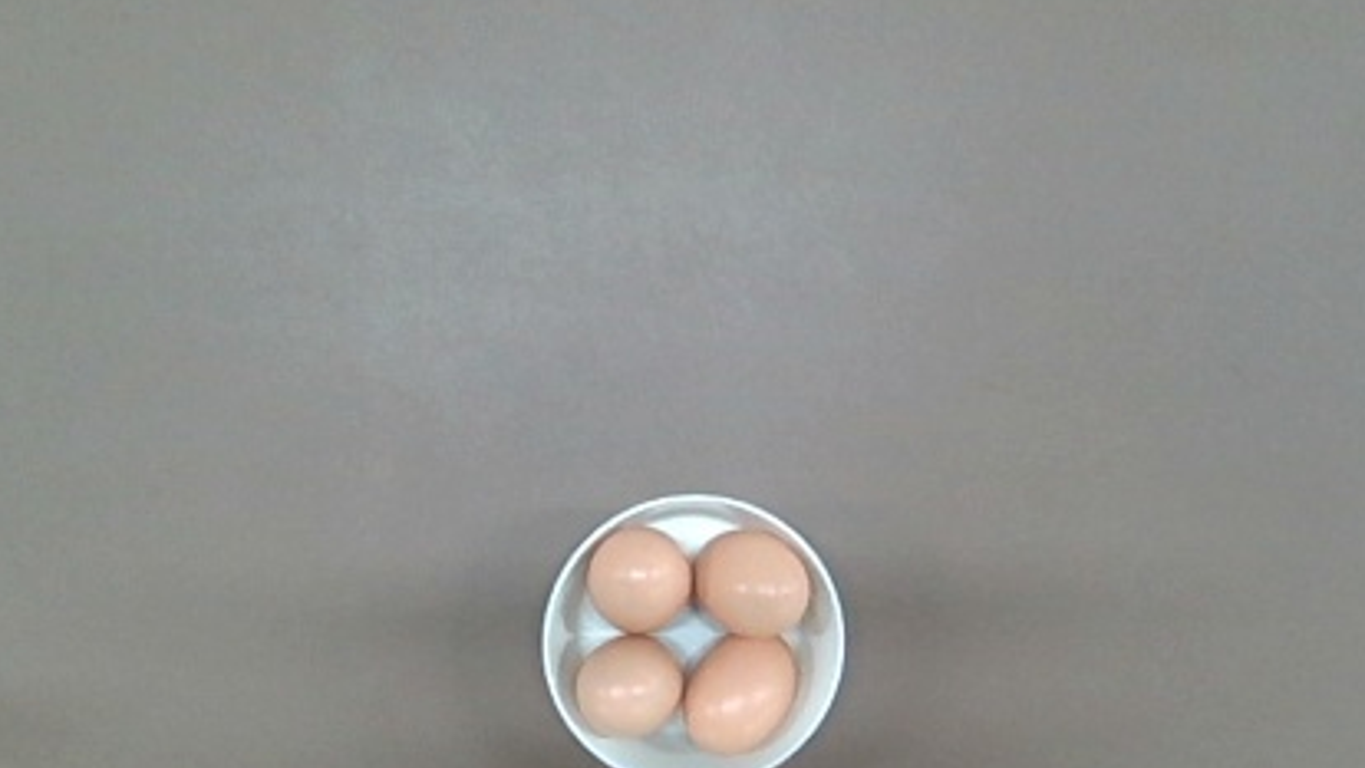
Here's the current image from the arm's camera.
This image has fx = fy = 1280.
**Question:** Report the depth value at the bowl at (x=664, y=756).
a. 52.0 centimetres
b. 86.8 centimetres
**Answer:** a

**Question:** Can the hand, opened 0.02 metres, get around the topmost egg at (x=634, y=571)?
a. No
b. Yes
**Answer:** a

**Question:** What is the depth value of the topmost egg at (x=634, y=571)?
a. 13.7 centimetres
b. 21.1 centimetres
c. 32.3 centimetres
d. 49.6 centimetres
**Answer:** d

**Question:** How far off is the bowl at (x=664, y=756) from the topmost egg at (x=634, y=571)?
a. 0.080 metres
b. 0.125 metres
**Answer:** a

